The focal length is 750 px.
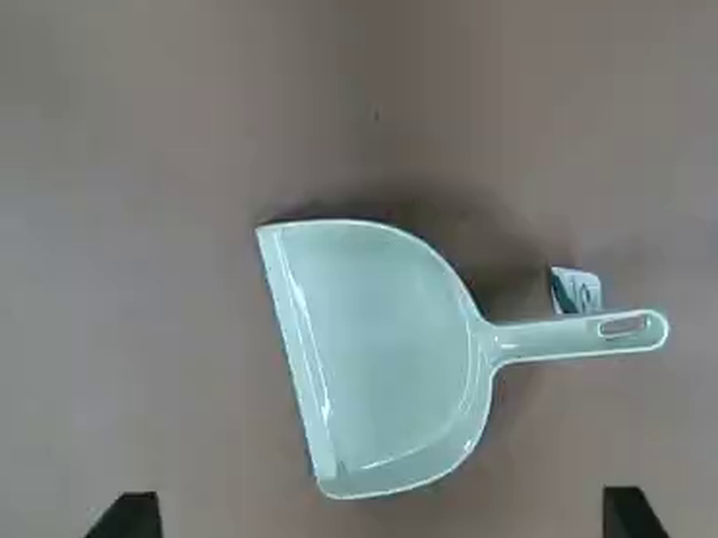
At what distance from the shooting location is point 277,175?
1.978 ft

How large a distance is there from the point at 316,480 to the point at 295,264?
0.619ft

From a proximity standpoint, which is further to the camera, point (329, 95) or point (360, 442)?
point (360, 442)

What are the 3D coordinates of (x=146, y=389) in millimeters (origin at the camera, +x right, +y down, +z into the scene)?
(-178, 101, 657)

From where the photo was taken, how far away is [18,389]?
67.4cm

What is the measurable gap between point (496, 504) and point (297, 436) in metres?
0.178

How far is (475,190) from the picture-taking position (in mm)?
583

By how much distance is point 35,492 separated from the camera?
2.272ft

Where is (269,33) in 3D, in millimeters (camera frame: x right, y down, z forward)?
(-68, -182, 580)

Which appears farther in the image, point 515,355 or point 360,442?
point 360,442

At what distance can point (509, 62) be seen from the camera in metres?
0.557

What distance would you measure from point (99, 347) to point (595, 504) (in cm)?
43.6

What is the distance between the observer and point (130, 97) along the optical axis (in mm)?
606

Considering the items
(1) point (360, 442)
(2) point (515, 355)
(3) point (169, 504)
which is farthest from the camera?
(3) point (169, 504)

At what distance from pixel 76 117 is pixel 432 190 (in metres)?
0.291

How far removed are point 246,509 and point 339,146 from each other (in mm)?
323

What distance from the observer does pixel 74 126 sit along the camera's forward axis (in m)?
0.618

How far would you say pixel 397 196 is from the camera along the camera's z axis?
593 millimetres

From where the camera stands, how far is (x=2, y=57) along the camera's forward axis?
615 mm

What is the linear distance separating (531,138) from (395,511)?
33.4 cm

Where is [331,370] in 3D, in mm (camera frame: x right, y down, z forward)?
(-21, 83, 626)

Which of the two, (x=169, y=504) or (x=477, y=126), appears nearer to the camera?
(x=477, y=126)

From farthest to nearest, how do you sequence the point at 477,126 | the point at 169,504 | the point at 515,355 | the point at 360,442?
the point at 169,504 → the point at 360,442 → the point at 477,126 → the point at 515,355
